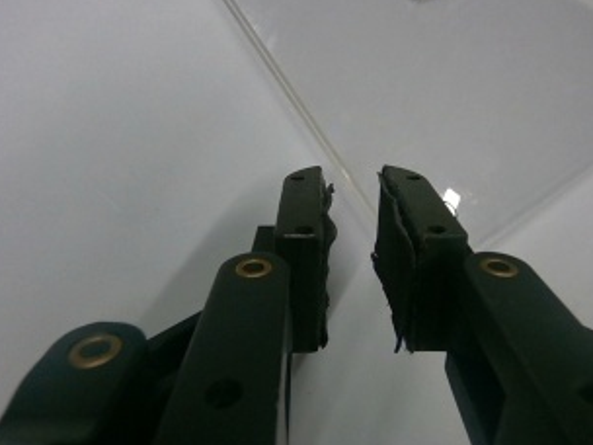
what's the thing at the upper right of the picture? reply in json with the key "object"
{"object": "a clear, flat sheet or panel with a straight edge"}

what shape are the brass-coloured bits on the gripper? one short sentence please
they're round rings with a hole in the middle.

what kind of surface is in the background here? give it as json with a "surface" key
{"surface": "plain white or pale grey, smooth"}

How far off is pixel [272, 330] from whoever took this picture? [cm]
That's 6.2 cm.

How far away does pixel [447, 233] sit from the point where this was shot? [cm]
Its depth is about 7.8 cm.

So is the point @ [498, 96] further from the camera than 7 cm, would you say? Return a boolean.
True

